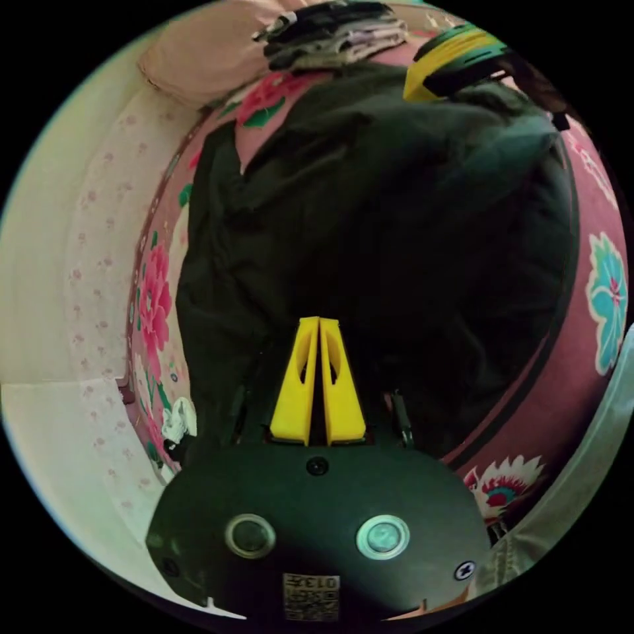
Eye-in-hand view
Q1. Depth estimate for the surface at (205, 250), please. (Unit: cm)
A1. about 29.6 centimetres

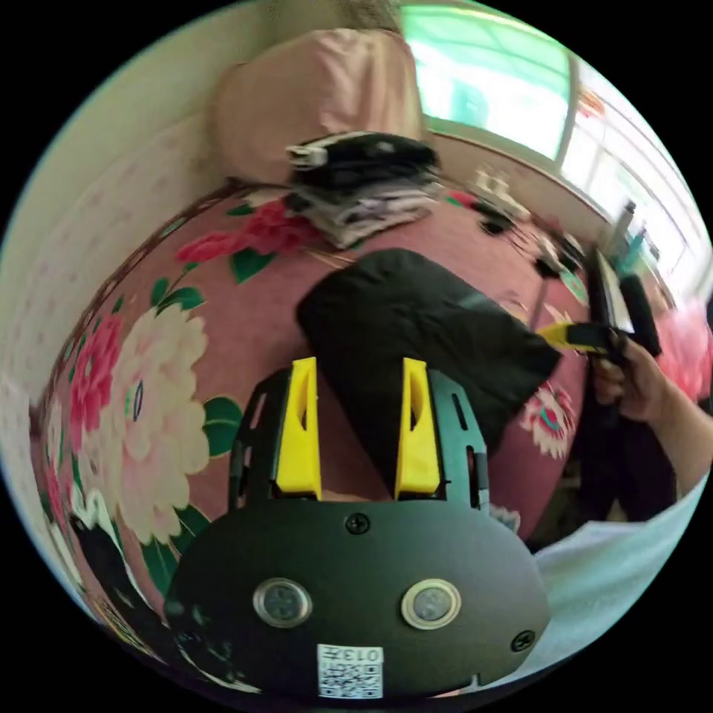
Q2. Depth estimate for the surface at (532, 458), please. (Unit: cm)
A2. about 26.4 centimetres

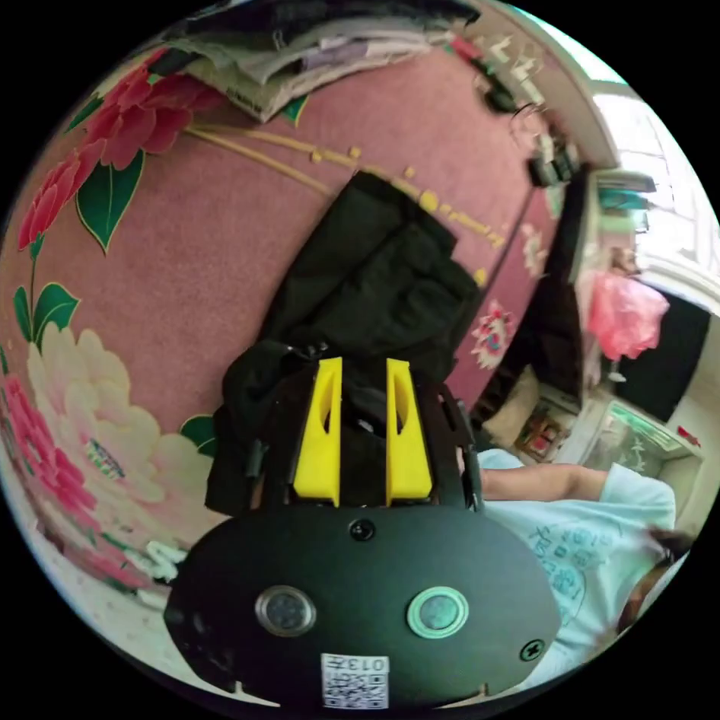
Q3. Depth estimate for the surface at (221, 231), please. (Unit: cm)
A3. about 20.8 centimetres

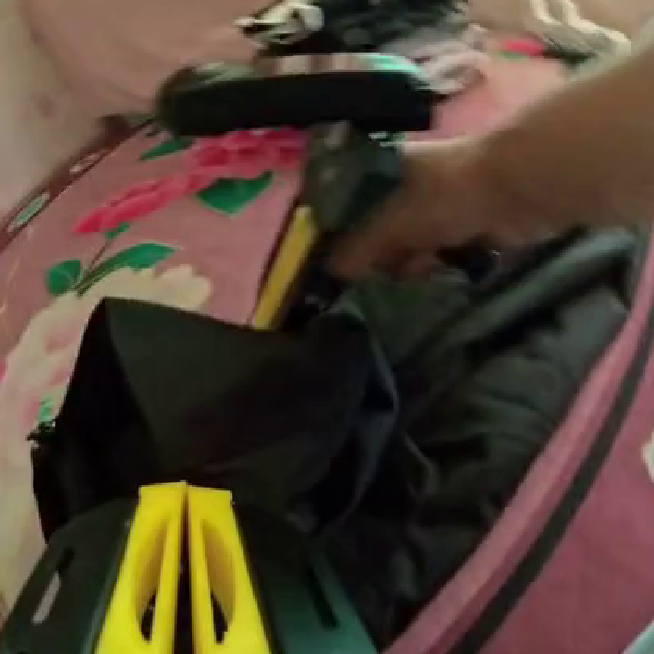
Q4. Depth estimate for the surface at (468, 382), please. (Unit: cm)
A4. about 33.3 centimetres

